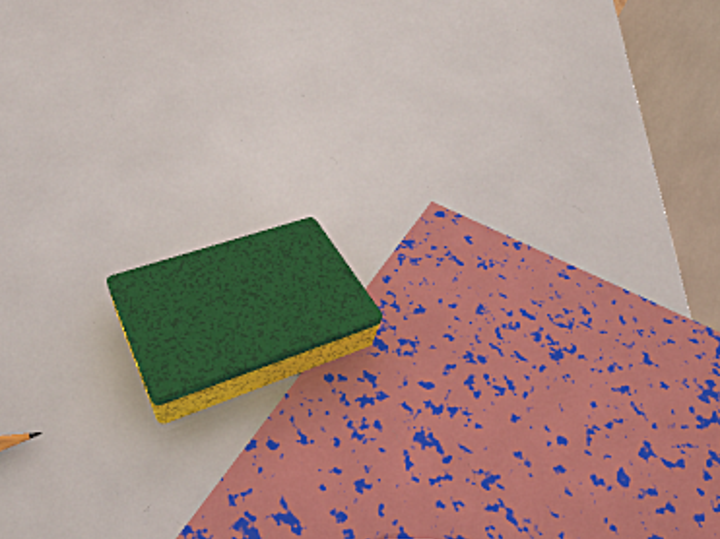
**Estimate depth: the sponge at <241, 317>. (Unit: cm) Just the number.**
24.0

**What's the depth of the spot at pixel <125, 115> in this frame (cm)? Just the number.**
36.5

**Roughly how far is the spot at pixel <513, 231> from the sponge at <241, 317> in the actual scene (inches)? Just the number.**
7.4

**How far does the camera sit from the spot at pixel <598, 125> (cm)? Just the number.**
44.5

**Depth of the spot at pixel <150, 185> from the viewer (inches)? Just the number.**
12.8

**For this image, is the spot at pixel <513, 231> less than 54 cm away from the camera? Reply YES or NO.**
YES

